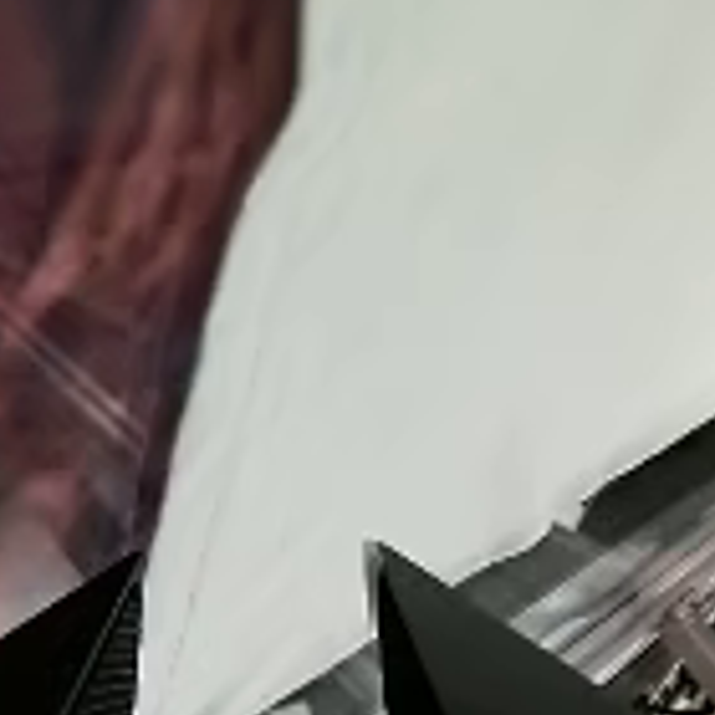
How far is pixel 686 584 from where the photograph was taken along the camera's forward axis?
0.69 meters

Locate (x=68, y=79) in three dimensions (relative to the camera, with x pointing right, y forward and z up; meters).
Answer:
(-0.037, 0.155, 0.035)

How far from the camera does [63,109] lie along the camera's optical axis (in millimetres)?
157

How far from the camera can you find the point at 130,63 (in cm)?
16.2

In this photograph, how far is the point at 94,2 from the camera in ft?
0.50

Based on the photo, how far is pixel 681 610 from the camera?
0.66 metres

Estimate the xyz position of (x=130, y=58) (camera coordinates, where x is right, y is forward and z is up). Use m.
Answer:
(-0.030, 0.162, 0.039)

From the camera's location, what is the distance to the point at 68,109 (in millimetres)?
158

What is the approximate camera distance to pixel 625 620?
64.1 cm

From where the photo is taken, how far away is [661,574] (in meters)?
0.67

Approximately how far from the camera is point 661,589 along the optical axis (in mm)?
670
